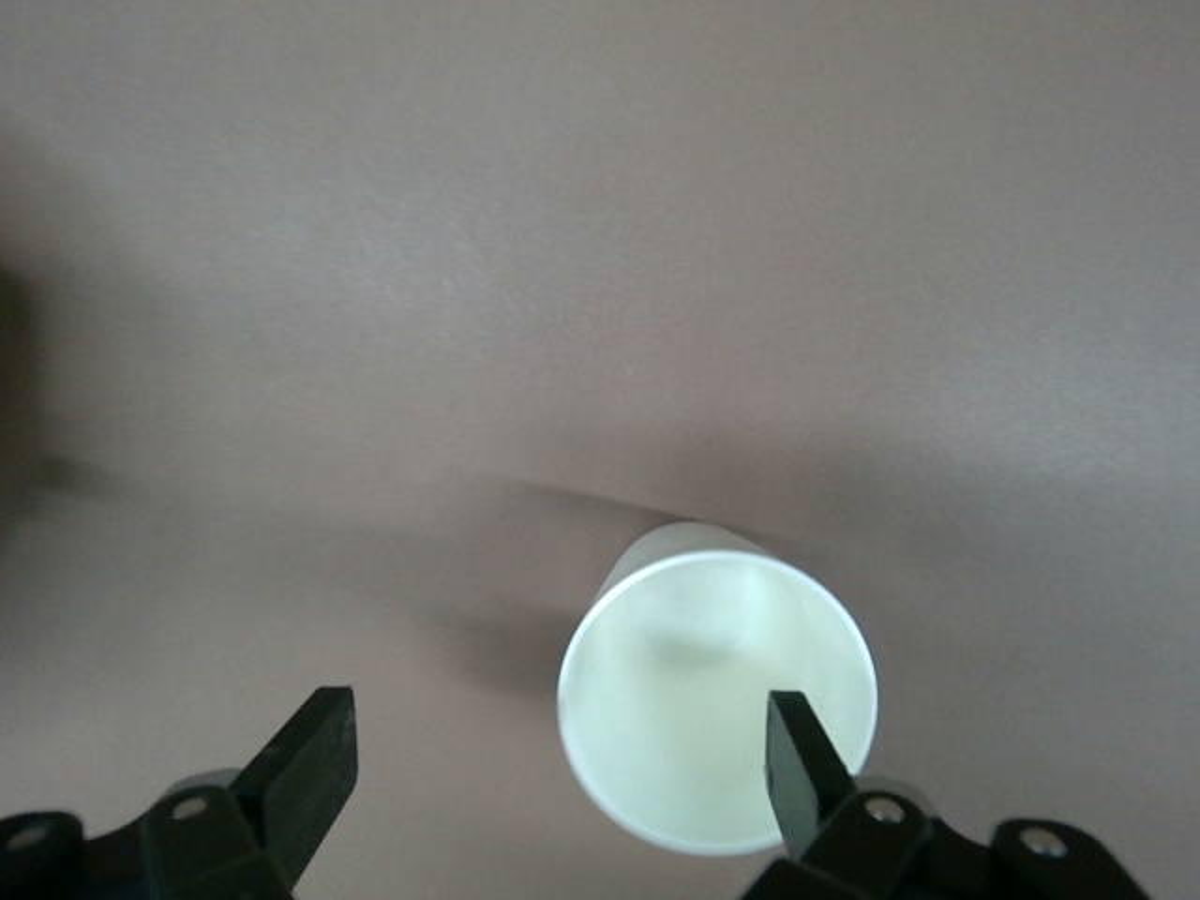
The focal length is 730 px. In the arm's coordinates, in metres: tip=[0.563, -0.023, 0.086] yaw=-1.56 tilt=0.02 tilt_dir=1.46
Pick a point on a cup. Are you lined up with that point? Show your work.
Cup: at (698, 627)
Going straight down, the gripper lands at: (567, 695)
Offset right in the image ≈ 0.040 m
Offset up in the image ≈ -0.005 m, after correcting for the viewing angle (in raw pixels, the point is above the landing spot)
Image right, in the arm's axes = (cos(yaw), sin(yaw)) = (cos(-1.56), sin(-1.56)) = (0.011, -1.000)
Image up, in the arm's axes = (-sin(yaw), cos(yaw)) = (1.000, 0.011)
Move = offset right * image right + offset up * image up = 0.040 * (0.011, -1.000) + (-0.005) * (1.000, 0.011) = (-0.005, -0.040) m
Target = tip + move = (0.563, -0.023) + (-0.005, -0.040) = (0.558, -0.063) m
Distance to move = sqrt((-0.005)^2 + (-0.040)^2) = 0.040 m
Lined up (within 0.02 m)? 0.040 >= 0.02, so no
